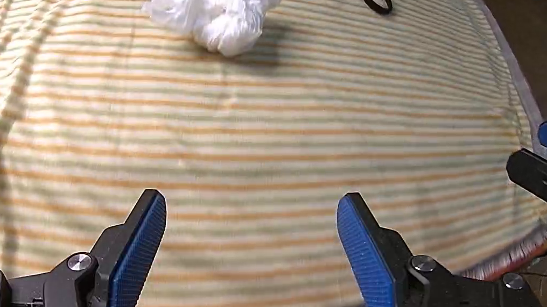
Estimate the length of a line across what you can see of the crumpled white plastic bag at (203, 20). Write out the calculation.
Real size ≈ 8.2 cm
Edge pixels: (150, 19), (264, 22)
Size in the image = √((264 − 150)² + (22 − 19)²) = 114 px
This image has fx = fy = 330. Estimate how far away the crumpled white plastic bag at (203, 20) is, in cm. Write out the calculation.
Depth = focal length × real size / size in the image = 330 × 8.2 / 114 = 23.7 cm
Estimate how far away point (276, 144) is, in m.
0.217
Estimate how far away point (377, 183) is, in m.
0.221
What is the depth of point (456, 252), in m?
0.208
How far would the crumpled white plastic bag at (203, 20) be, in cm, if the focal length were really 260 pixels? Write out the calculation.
Depth = focal length × real size / size in the image = 260 × 8.2 / 114 = 18.7 cm
